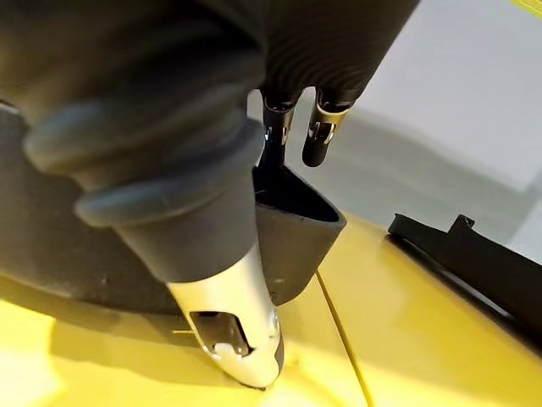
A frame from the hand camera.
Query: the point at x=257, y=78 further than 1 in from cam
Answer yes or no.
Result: Yes.
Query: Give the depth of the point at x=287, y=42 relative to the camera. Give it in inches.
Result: Approximately 3.0 in.
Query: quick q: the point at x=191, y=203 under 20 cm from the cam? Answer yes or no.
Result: Yes.
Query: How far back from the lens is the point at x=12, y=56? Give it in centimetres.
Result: Approximately 5.2 cm.
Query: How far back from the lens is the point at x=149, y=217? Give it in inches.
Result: Approximately 2.4 in.
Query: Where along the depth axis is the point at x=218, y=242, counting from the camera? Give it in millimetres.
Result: Approximately 82 mm.
